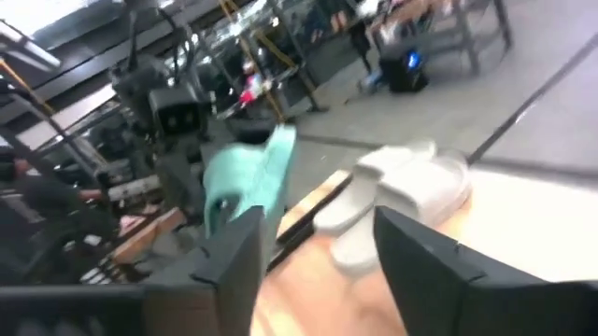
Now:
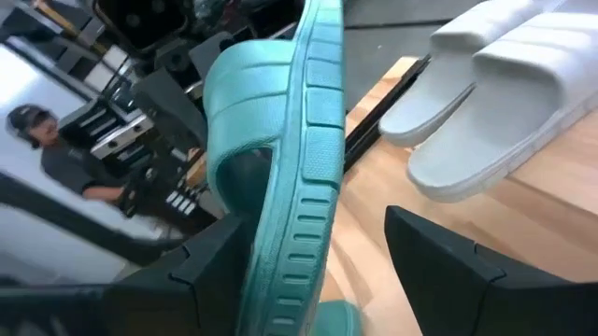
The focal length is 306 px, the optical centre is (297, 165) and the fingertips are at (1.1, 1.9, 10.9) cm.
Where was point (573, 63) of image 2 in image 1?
[424, 198]
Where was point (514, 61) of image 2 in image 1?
[397, 191]
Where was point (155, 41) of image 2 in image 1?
[178, 134]
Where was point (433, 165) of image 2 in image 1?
[346, 251]
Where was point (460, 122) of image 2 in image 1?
[365, 225]
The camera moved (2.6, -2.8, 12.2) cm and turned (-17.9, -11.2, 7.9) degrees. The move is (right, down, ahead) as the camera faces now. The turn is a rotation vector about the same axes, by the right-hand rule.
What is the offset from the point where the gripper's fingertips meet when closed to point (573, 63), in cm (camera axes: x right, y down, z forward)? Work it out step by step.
In image 1: (424, 198)
Lens distortion: small
Without the rotation = (424, 198) rotated by (17.9, 11.2, -7.9) degrees = (503, 74)
Disparity in x = 503 - 573 = -70 px
Pixels from centre = 503 - 297 = 206 px
Depth = (focal length · move right - pixels from centre · move ahead) / disparity = (306 · 2.6 - 206 · 12.2) / (-70) = (795.6 - 2513.2) / (-70) = -1717.6 / (-70) = 24.5 cm
Right of the camera ≈ 22.4 cm
Down from the camera ≈ -8.2 cm
Offset = (right, down, depth) - fingertips = (22.4, -8.2, 24.5) - (1.1, 1.9, 10.9) = (21.3, -10.1, 13.6) cm
Between the fingers? no
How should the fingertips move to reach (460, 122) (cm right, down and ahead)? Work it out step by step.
In image 1: (365, 225)
Lens distortion: small
Without the rotation = (365, 225) rotated by (17.9, 11.2, -7.9) degrees = (432, 114)
Disparity in x = 432 - 460 = -28 px
Pixels from centre = 432 - 297 = 135 px
Depth = (focal length · move right - pixels from centre · move ahead) / disparity = (306 · 2.6 - 135 · 12.2) / (-28) = (795.6 - 1647) / (-28) = -851.4 / (-28) = 30.4 cm
Right of the camera ≈ 16.3 cm
Down from the camera ≈ -4.3 cm
Offset = (right, down, depth) - fingertips = (16.3, -4.3, 30.4) - (1.1, 1.9, 10.9) = (15.2, -6.2, 19.5) cm
Between the fingers? no
